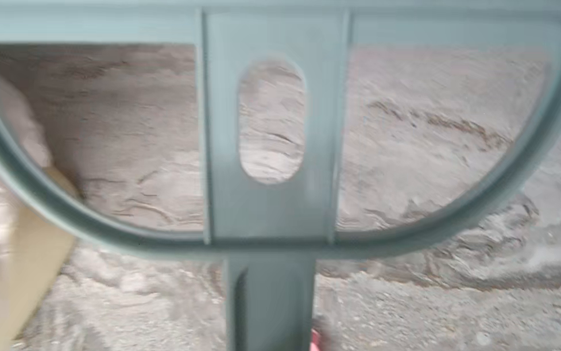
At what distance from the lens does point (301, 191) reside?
0.231ft

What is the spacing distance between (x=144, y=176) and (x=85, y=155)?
0.068 metres

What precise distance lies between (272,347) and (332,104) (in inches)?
1.88

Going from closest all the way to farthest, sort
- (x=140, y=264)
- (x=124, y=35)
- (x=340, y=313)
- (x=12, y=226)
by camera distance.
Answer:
(x=124, y=35) → (x=12, y=226) → (x=340, y=313) → (x=140, y=264)

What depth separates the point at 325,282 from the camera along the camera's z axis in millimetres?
331

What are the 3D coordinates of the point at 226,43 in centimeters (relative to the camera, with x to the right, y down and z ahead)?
(-0.9, -1.9, 6.2)

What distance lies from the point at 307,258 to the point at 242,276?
0.51 inches

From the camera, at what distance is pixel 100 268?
1.164 ft

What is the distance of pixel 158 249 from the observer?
7.2 cm

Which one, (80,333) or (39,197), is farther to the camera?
(80,333)

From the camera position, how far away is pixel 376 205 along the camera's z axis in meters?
0.340

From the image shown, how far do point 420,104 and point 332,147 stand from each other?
314 mm

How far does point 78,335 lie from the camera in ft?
1.129

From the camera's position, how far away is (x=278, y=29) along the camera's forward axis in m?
0.061

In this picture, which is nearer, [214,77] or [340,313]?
[214,77]

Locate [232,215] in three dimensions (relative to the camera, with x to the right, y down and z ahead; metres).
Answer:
(-0.009, 0.007, 0.071)

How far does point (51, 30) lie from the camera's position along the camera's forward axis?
0.061 metres

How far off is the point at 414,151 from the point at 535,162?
285 mm

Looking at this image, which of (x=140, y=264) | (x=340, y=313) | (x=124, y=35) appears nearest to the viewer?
(x=124, y=35)

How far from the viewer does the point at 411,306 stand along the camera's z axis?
320 millimetres

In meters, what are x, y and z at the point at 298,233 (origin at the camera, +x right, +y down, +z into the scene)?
(0.003, 0.010, 0.073)

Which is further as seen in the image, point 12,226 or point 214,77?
point 12,226

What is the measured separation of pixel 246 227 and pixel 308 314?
22 millimetres
